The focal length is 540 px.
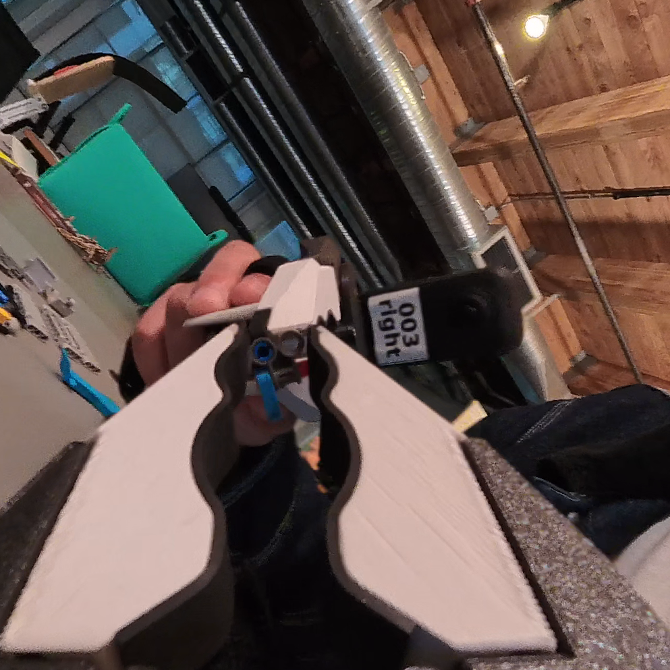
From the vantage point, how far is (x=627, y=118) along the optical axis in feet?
9.954

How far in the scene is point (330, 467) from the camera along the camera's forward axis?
0.105 metres

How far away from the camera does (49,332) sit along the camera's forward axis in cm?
49.2

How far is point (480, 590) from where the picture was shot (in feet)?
0.225

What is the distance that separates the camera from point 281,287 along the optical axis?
185 mm

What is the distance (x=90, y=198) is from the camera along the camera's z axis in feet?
4.421

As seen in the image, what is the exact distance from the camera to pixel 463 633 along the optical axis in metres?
0.063

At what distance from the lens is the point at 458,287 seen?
11.27 inches
